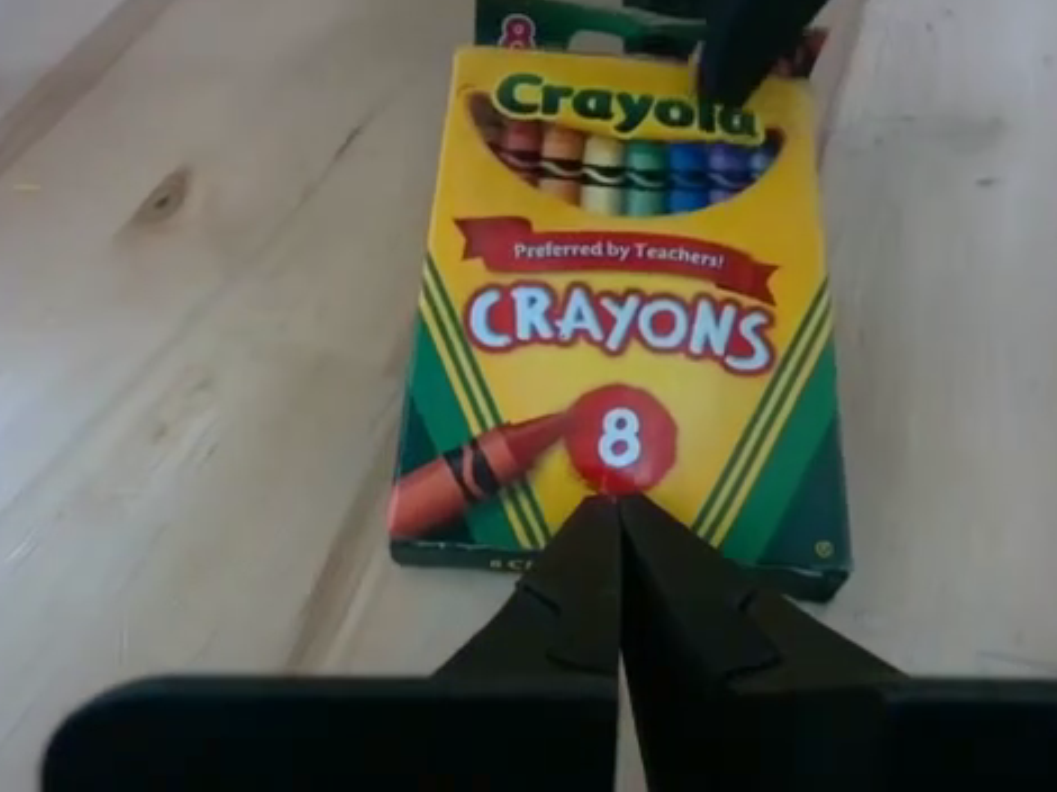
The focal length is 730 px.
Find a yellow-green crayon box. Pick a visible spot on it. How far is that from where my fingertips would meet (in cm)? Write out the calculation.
Where the fingertips would meet: pixel (618, 522), depth ≈ 11.0 cm
Yellow-green crayon box: pixel (626, 309), depth ≈ 11.1 cm
Forward = object depth − fingertip depth = 11.1 − 11.0 = 0.1 cm
Right of the fingertips ≈ 0.1 cm
Down from the fingertips ≈ -3.2 cm
Distance = √(forward² + right² + down²) = √(0.1² + 0.1² + (-3.2)²) = 3.2 cm
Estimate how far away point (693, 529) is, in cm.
10.0
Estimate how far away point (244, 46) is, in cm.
17.4
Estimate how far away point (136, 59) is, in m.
0.171
